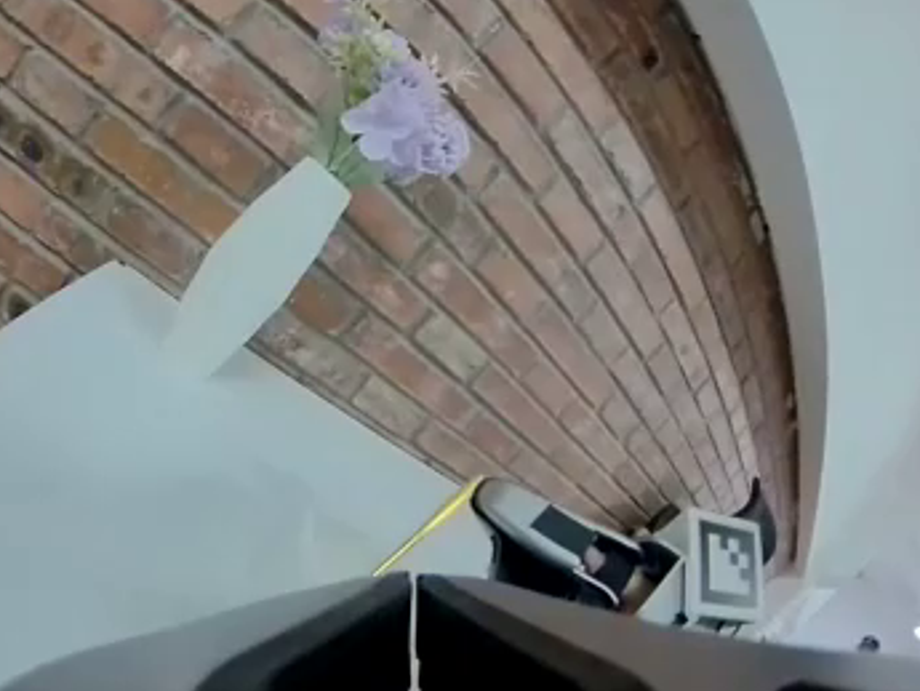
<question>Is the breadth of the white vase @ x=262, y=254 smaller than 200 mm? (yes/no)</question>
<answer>yes</answer>
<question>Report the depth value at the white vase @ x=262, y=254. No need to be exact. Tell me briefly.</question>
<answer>It's roughly 310 mm from the lens.</answer>
